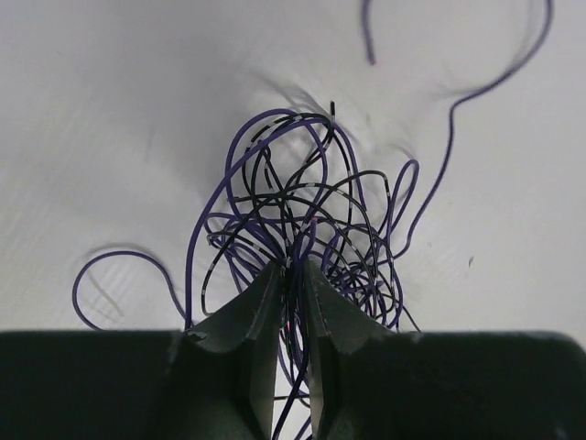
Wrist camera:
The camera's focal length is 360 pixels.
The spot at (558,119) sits 6.9 inches from the camera.
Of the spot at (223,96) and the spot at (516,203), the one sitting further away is the spot at (516,203).
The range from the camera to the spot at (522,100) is 6.6 inches.
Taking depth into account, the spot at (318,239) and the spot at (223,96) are 3.1 inches apart.
